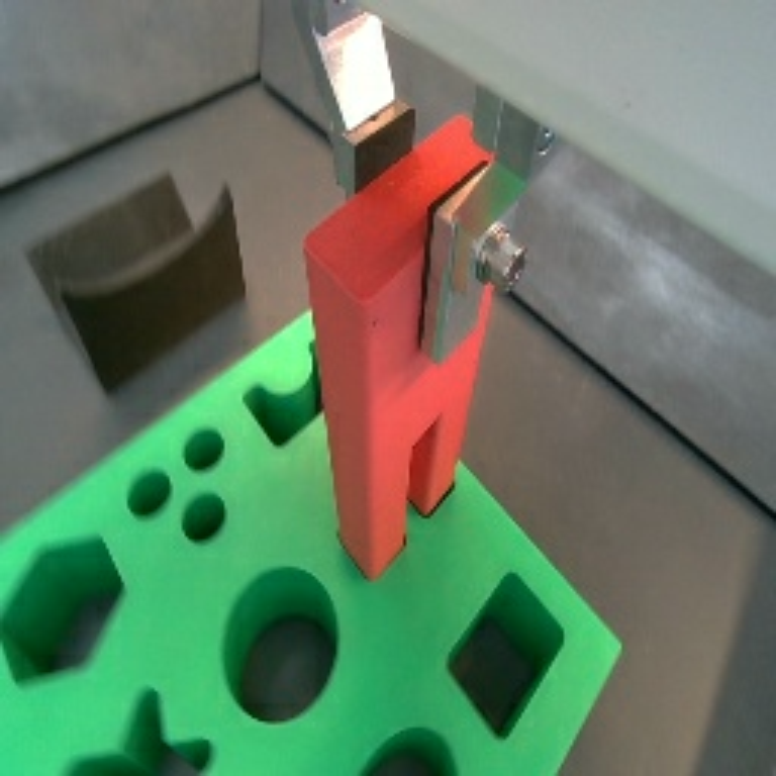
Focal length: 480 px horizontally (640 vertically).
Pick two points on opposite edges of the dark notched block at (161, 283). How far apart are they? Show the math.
Physical span: about 11.0 cm
Edge pixels: (113, 203), (190, 330)
Span in pixels = sqrt((190 - 113)^2 + (330 - 203)^2) = 149 px
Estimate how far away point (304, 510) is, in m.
0.248
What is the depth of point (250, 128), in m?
0.513
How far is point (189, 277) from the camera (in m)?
0.339
